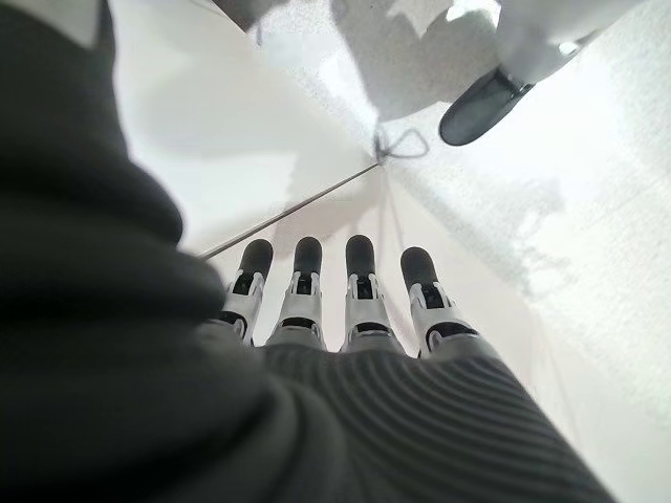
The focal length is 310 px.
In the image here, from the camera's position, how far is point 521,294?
0.54 m

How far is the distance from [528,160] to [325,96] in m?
0.34

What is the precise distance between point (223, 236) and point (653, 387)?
719 mm

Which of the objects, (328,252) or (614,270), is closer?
(328,252)

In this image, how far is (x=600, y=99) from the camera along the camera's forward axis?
42.7 centimetres

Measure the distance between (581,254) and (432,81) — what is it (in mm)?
357

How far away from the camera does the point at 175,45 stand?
11.19 inches

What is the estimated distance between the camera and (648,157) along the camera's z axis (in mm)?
427

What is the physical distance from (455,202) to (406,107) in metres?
0.18

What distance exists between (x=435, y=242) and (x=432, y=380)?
34.3 cm

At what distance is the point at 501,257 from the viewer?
0.53 m

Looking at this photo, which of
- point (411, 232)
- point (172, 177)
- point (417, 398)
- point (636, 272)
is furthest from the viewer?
point (636, 272)

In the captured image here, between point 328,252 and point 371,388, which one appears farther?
point 328,252

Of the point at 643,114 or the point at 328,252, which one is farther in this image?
the point at 643,114

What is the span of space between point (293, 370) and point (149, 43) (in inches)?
11.83

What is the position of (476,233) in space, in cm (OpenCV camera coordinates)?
(28.5, -3.7, 53.7)

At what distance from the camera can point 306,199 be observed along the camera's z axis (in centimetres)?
24.7

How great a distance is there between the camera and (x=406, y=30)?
18.33 inches

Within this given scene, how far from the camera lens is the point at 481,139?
19.45 inches

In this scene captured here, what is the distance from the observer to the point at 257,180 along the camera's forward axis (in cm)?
22.0

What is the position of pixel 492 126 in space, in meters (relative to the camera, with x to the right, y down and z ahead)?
(0.274, -0.193, 0.472)

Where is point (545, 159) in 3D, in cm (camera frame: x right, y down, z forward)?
(35.7, -14.3, 47.5)

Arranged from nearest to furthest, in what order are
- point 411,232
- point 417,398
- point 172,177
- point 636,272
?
point 417,398 → point 172,177 → point 411,232 → point 636,272
